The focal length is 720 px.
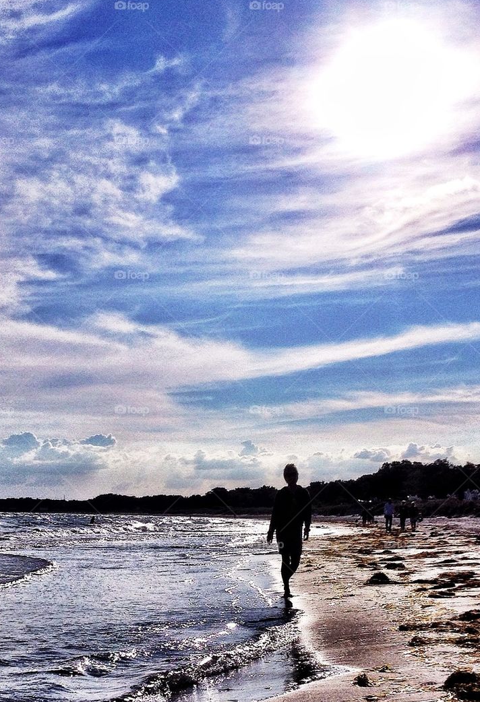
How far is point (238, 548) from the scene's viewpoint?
111 feet

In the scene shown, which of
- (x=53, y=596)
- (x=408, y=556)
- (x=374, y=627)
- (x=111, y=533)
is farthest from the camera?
(x=111, y=533)

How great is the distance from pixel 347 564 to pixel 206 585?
636 cm

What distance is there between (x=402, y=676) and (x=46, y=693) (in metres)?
3.33

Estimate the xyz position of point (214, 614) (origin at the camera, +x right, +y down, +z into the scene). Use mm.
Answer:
(-414, 4219, 11276)

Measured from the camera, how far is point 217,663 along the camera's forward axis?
301 inches

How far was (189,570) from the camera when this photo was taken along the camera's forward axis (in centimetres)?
1959

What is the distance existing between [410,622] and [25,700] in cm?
511

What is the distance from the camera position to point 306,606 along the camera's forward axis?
12.0 m

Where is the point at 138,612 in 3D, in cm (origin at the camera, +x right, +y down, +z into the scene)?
(-167, 431, 1161)

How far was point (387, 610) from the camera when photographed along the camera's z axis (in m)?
10.7

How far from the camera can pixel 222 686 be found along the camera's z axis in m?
6.74

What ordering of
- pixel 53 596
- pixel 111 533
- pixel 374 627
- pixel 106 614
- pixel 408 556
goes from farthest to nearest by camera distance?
pixel 111 533 → pixel 408 556 → pixel 53 596 → pixel 106 614 → pixel 374 627

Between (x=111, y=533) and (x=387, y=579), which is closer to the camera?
(x=387, y=579)

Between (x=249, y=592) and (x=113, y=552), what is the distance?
53.9ft

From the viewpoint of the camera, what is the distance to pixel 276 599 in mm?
13055

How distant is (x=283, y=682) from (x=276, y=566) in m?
15.7

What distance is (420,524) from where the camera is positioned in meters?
54.1

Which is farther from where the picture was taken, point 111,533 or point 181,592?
point 111,533

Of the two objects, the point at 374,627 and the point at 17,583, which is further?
the point at 17,583

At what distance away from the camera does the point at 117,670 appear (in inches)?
299

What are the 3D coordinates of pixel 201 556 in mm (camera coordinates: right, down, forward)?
(-1466, 7790, 26794)

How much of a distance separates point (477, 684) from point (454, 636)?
8.07 feet
